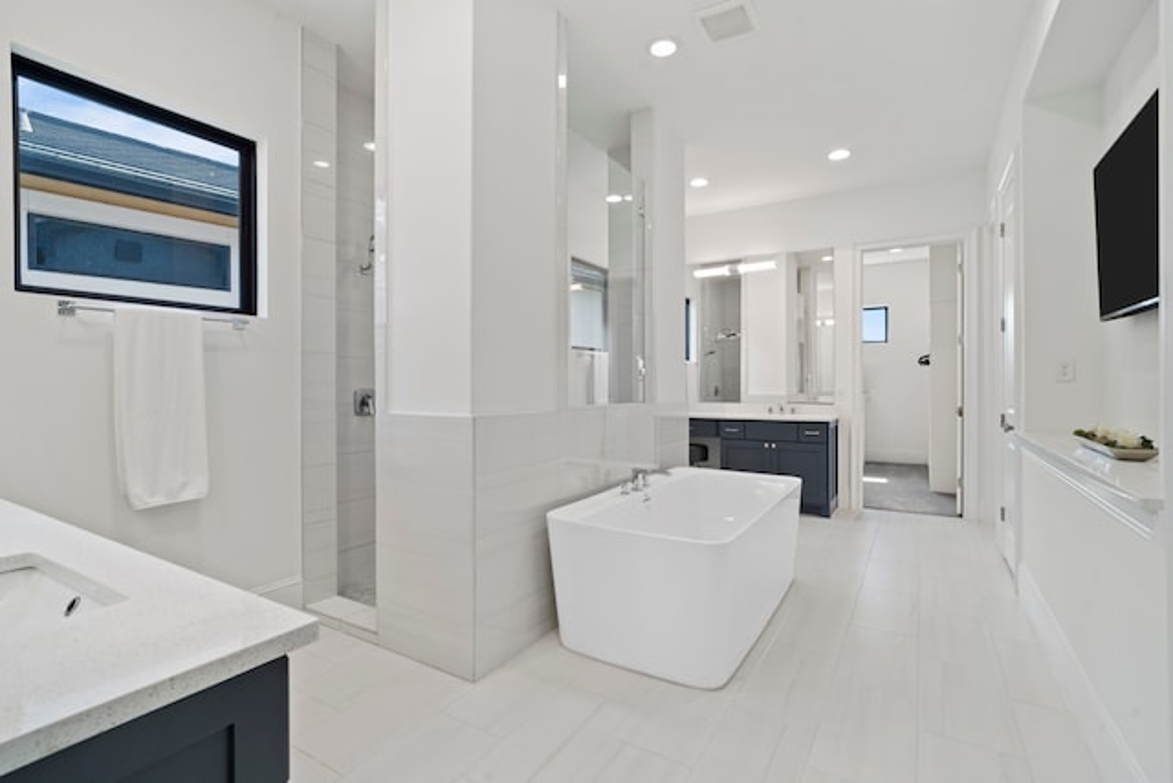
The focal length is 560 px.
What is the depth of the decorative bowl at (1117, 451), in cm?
170.8
